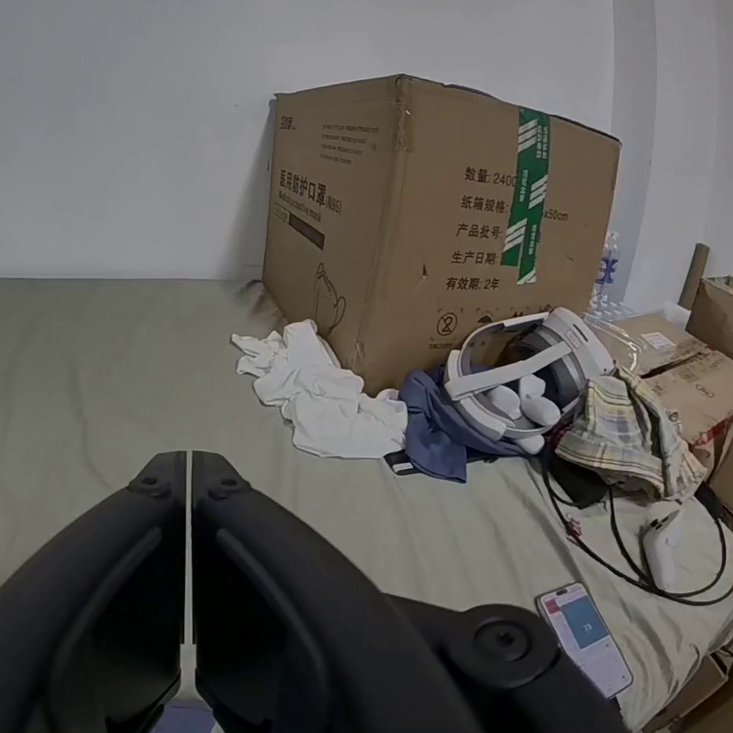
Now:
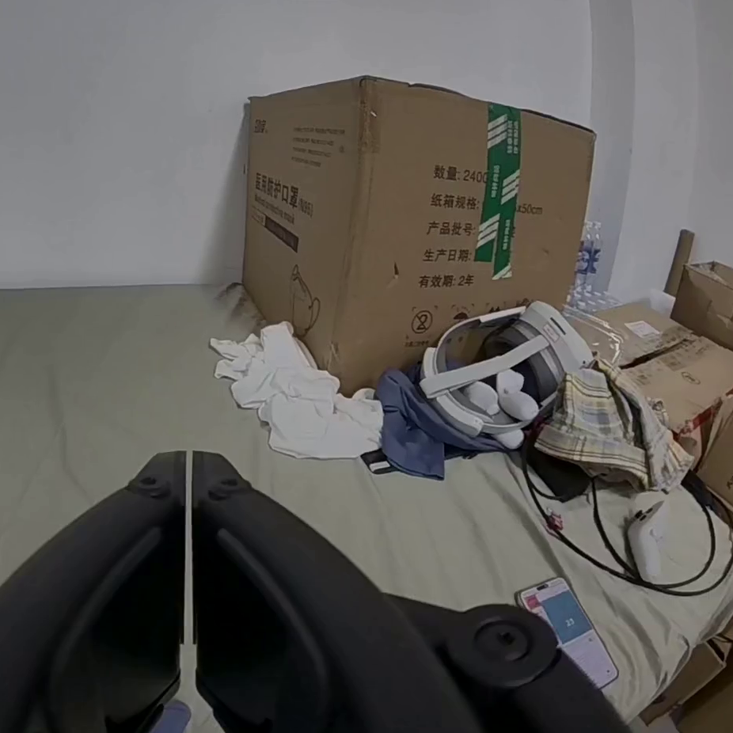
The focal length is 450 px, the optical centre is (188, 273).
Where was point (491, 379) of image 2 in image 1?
[514, 383]
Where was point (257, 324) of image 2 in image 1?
[279, 321]
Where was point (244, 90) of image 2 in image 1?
[269, 87]
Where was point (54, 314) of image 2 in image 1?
[73, 305]
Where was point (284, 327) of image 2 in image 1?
[308, 325]
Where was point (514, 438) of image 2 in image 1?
[535, 444]
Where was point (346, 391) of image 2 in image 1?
[370, 391]
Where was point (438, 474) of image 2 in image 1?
[461, 477]
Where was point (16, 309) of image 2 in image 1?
[34, 299]
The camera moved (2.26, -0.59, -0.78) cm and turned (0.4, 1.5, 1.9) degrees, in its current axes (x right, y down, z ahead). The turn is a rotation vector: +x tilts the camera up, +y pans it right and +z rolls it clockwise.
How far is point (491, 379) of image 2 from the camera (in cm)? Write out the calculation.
In image 1: (514, 383)
Lens distortion: too large to triangulate
Depth by eye ≈ 56.5 cm
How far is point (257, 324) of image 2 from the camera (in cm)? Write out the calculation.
In image 1: (279, 321)
Lens distortion: small
Corrected for the turn = (279, 321) rotated by (-0.4, -1.5, -1.9) degrees = (268, 321)
Parallax in x = 268 − 257 = 11 px
Pixels from centre = 268 − 188 = 80 px
Depth = (focal length × move right − pixels from centre × move ahead) ÷ parallax = (450 × 2.26 − 80 × (-0.78)) ÷ 11 = (1017 − (-62.4)) ÷ 11 = 1079.4 ÷ 11 = 98.1 cm
